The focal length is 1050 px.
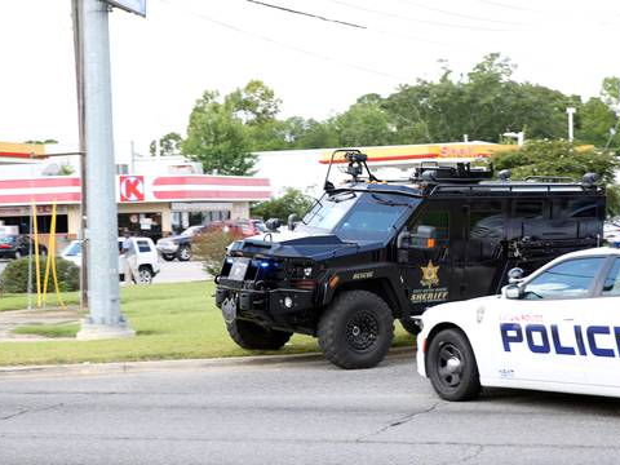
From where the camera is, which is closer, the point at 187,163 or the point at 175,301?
the point at 175,301

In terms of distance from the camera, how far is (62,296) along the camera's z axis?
2722 centimetres

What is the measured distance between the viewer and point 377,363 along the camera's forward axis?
13.2 m

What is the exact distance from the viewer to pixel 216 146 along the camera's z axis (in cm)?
7986

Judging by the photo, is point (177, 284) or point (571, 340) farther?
point (177, 284)

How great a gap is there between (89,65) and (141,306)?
26.0 feet

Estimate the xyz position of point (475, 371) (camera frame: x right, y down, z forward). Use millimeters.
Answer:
(1650, 1381, 10367)

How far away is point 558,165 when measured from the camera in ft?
82.7

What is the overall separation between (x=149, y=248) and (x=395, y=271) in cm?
2166

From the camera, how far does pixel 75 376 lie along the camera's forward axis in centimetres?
1359

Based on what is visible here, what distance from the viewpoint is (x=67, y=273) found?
98.3ft

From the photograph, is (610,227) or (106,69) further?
(610,227)

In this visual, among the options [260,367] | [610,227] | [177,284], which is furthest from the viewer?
[610,227]

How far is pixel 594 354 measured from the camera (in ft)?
30.3

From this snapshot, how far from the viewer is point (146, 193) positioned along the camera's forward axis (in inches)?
2382

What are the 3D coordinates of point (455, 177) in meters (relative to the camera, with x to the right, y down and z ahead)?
(2.06, -0.78, 14.82)

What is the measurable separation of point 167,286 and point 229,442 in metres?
21.7

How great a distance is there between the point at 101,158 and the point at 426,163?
210 inches

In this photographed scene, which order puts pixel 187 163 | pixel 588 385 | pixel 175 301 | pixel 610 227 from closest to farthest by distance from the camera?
pixel 588 385 → pixel 175 301 → pixel 610 227 → pixel 187 163

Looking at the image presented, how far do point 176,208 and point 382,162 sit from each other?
12716 mm

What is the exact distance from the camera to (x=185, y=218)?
209ft

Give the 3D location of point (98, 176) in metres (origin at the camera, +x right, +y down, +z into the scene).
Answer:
(-3.38, -0.90, 16.80)

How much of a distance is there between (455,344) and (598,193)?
6.55 meters
